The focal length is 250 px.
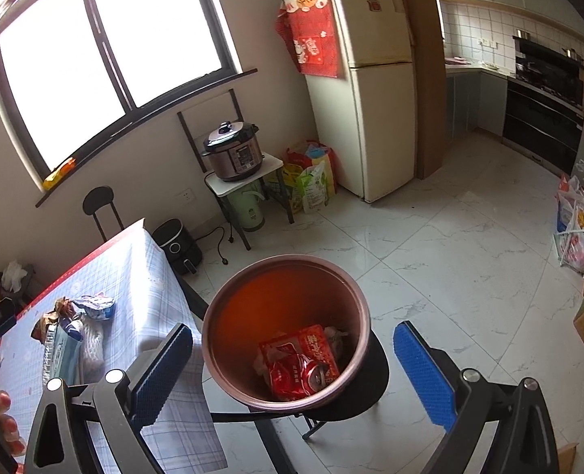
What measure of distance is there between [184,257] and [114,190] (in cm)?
62.2

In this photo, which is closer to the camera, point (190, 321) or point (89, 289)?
point (190, 321)

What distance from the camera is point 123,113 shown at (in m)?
1.126

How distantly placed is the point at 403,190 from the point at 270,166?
93.1cm

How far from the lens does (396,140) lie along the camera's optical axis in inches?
52.88

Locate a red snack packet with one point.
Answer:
[292, 347]

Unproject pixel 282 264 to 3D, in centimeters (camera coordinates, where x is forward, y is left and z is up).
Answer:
(43.8, 1.8, -4.8)

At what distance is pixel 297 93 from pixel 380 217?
1.001 m

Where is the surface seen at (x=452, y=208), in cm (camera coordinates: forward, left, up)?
(138.2, -104.4, 20.4)

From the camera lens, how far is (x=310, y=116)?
1659 millimetres

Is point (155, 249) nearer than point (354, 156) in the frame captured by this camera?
Yes

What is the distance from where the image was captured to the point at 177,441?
204 millimetres

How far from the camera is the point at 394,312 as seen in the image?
1018 mm

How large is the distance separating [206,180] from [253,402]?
1.310m

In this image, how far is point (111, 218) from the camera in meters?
1.269

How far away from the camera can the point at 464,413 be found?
0.045 m

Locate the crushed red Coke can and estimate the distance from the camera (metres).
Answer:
[310, 374], 0.368 metres

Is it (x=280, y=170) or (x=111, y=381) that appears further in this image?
(x=280, y=170)

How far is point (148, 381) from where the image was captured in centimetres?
6.6
